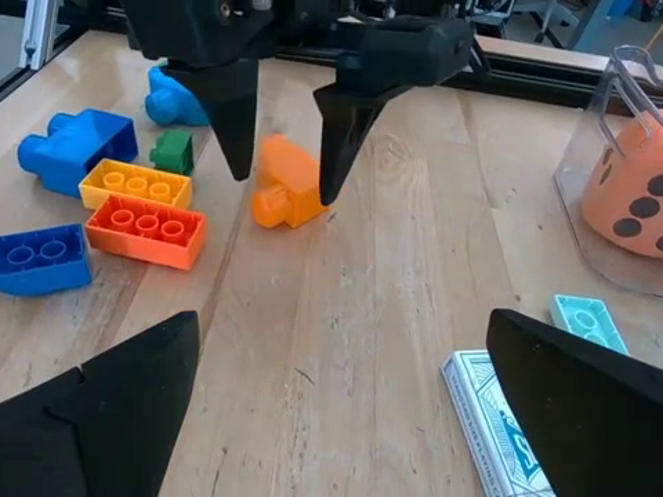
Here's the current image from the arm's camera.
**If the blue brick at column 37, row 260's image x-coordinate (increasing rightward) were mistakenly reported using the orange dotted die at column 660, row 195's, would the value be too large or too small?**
too large

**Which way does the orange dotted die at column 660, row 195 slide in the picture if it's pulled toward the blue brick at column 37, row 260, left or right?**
left

